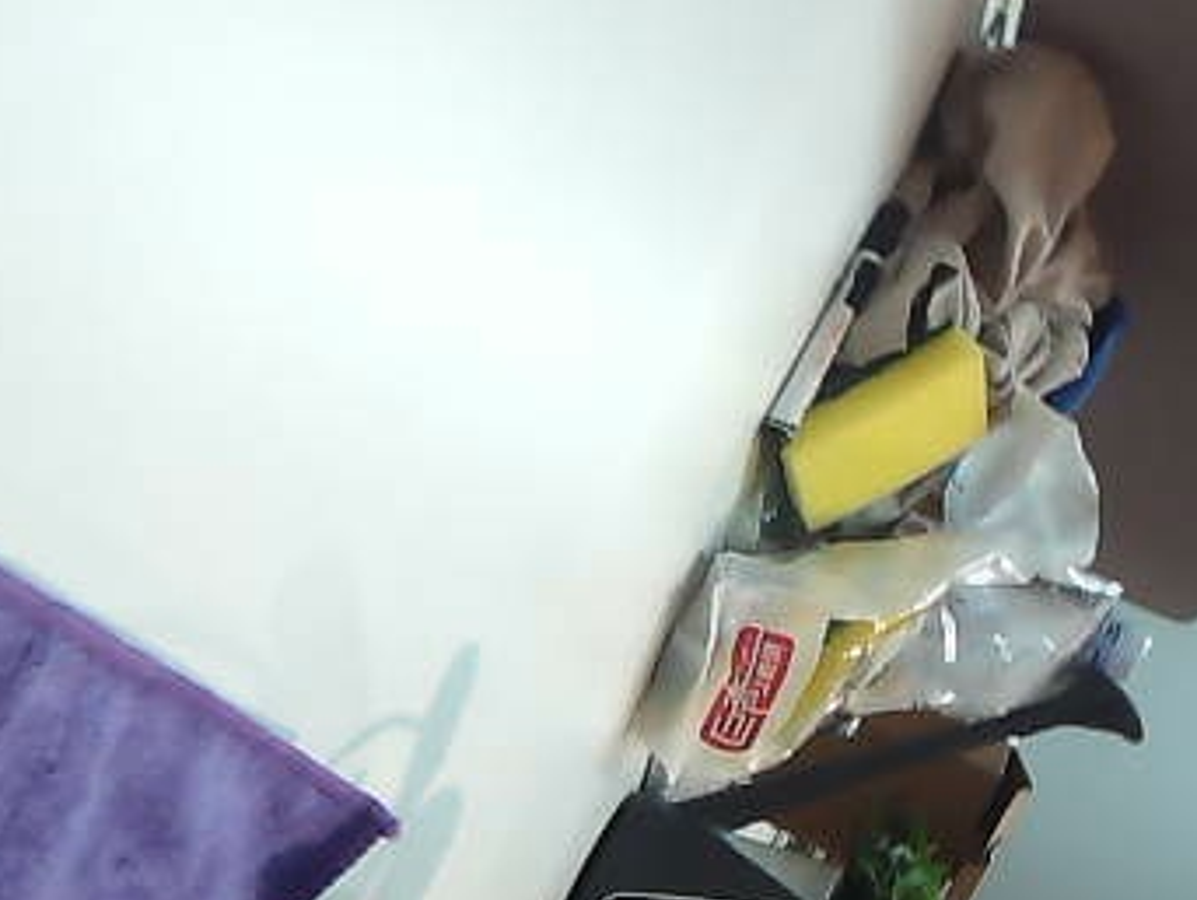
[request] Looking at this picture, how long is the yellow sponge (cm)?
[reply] 10.9
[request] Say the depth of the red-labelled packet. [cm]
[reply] 77.9
